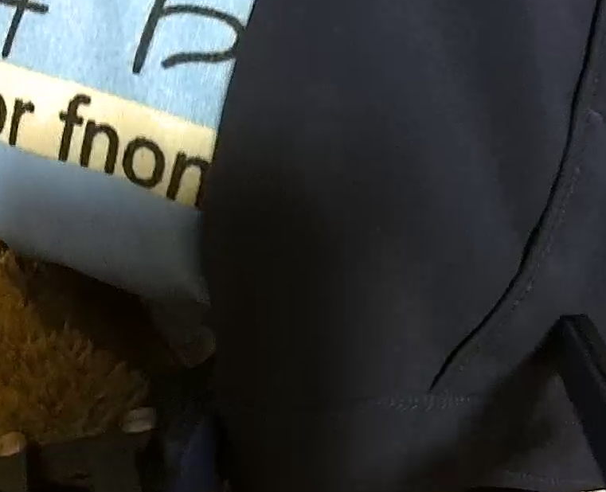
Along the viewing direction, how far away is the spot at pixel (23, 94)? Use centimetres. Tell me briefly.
7.9 cm or so.
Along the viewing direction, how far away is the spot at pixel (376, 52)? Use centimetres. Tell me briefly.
8.5 cm or so.
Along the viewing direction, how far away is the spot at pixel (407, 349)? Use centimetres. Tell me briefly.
9.1 cm or so.
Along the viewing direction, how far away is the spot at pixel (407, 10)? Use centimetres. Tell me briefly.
8.5 cm or so.
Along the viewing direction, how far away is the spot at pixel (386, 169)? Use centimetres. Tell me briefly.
8.7 cm or so.
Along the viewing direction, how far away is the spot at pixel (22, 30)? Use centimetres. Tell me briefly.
7.6 cm or so.
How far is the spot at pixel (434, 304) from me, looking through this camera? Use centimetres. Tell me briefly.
Roughly 9.1 cm from the viewpoint.
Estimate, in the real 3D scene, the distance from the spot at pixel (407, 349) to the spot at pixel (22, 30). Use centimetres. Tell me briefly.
That's roughly 9.6 cm.
